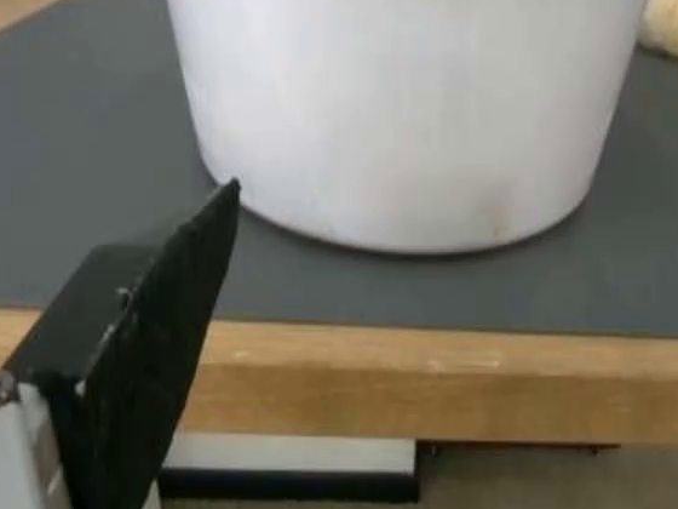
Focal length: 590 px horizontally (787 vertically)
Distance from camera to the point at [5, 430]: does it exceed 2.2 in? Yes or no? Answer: Yes
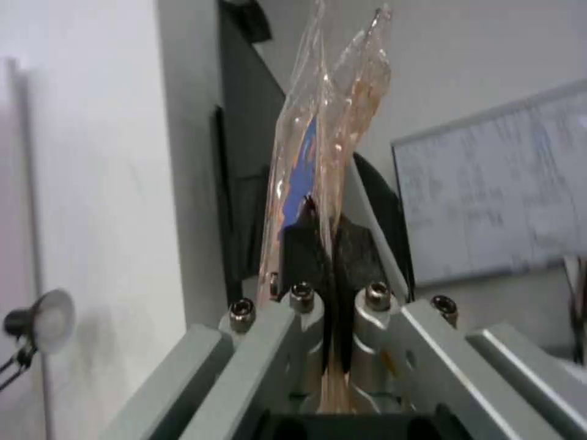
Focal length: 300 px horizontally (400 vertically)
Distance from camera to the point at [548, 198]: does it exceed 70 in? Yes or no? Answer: Yes
